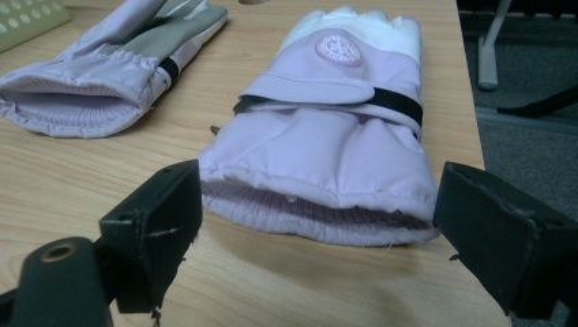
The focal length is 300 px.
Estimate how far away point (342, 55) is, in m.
0.174
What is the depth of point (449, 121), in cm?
19.0
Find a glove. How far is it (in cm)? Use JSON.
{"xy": [315, 173], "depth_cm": 10.2}
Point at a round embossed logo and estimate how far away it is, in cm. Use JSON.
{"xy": [336, 49], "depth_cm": 17.7}
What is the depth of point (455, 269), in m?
0.121
